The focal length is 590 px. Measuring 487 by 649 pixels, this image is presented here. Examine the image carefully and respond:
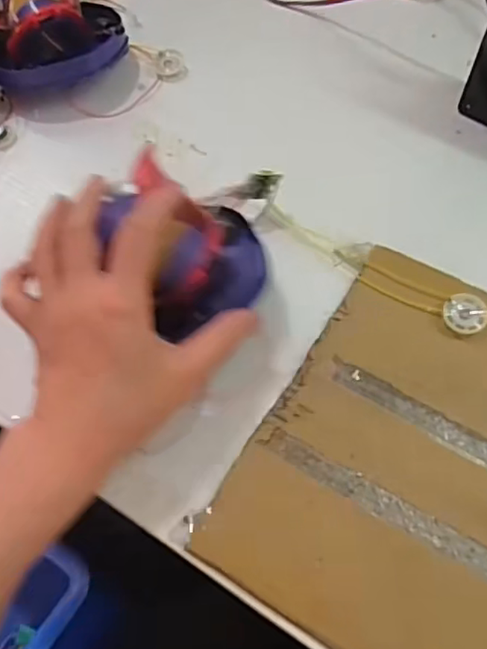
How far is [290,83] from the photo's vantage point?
49.6 centimetres

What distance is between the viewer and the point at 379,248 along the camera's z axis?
0.39m

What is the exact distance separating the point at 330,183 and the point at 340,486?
0.776 ft

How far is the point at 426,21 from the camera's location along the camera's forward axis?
512 mm

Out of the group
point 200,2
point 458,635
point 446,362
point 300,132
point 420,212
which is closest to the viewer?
point 458,635

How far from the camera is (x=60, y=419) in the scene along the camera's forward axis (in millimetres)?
287

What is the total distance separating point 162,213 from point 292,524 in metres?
0.18

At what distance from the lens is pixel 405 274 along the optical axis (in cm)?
38.0

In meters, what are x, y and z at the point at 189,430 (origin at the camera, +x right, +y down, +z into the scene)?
(-0.031, 0.061, 0.342)

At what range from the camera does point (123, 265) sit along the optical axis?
0.977 ft

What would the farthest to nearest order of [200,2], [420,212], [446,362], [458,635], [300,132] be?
[200,2] > [300,132] > [420,212] > [446,362] > [458,635]

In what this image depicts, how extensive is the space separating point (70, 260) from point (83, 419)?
3.40 inches

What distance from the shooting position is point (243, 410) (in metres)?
0.35

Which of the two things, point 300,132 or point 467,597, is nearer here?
point 467,597

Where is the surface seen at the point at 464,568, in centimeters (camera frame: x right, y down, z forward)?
(11.0, 12.2, 29.8)

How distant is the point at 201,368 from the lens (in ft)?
1.01

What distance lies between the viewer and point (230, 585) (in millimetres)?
300

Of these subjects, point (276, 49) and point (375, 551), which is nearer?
point (375, 551)

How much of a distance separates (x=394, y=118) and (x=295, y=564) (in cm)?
34.4

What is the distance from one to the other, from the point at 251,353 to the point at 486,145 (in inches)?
9.81

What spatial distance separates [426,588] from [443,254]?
0.710 ft

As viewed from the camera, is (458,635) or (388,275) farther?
(388,275)

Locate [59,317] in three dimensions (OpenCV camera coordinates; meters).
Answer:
(-0.096, -0.004, 0.307)
